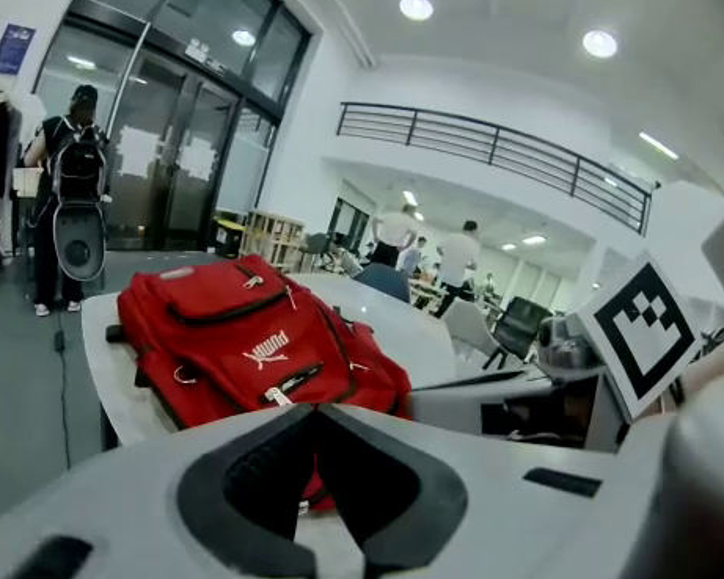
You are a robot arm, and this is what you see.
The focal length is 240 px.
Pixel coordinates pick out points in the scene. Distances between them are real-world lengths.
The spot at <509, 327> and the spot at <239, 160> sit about 4.110 m from each other.
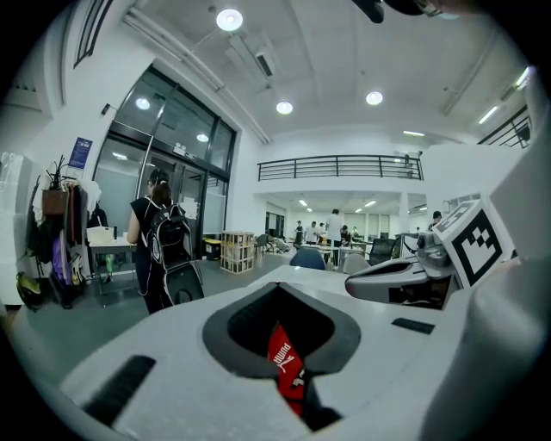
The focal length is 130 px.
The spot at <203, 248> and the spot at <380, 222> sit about 6.423 m from each other.
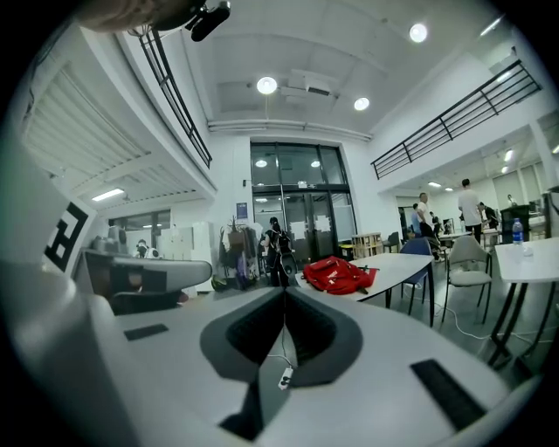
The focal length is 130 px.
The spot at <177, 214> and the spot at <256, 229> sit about 2.181 m from each other.
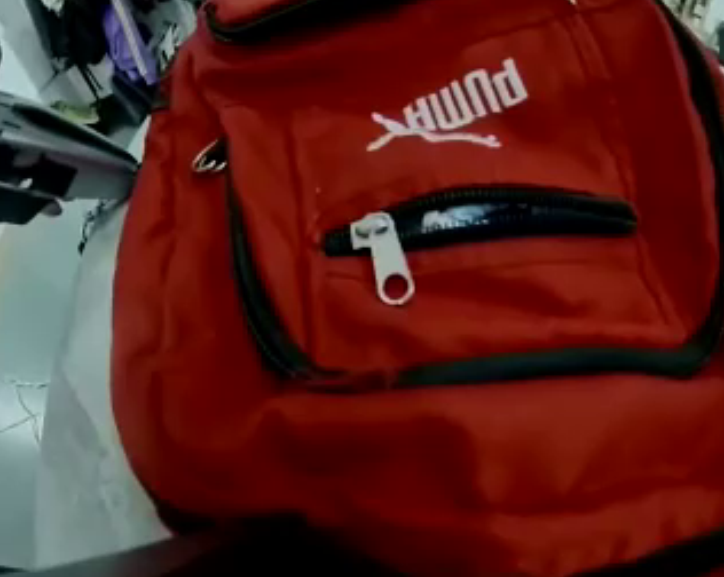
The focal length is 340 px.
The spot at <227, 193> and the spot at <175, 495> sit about 0.127 m from each other.
